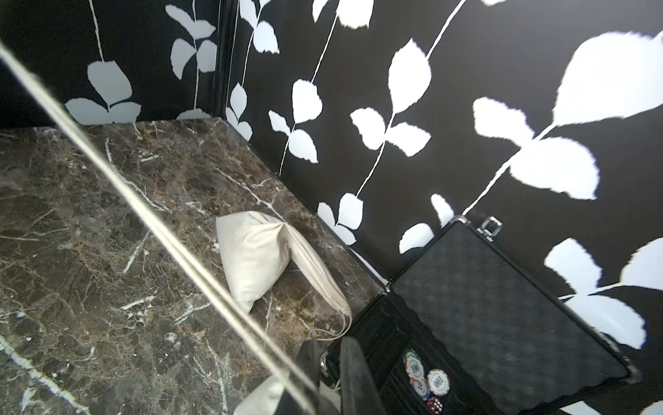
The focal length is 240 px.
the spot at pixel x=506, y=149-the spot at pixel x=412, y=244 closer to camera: the spot at pixel x=506, y=149
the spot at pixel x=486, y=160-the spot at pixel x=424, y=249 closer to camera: the spot at pixel x=486, y=160
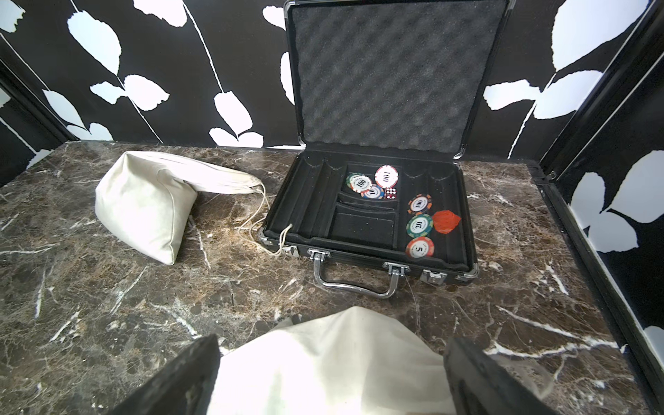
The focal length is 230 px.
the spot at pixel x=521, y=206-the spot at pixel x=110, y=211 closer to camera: the spot at pixel x=110, y=211
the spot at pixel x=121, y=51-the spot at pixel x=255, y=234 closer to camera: the spot at pixel x=255, y=234
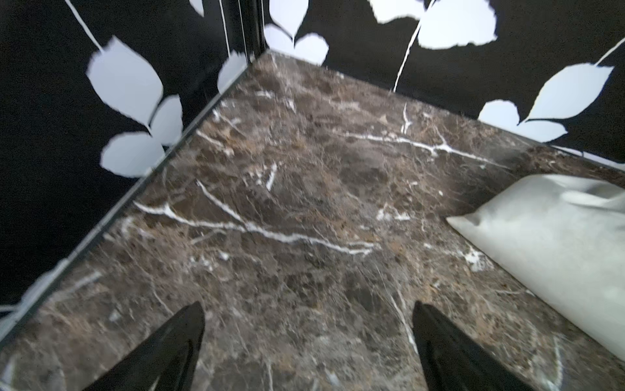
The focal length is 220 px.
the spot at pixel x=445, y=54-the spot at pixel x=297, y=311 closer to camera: the spot at pixel x=297, y=311
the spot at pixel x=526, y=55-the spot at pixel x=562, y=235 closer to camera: the spot at pixel x=562, y=235
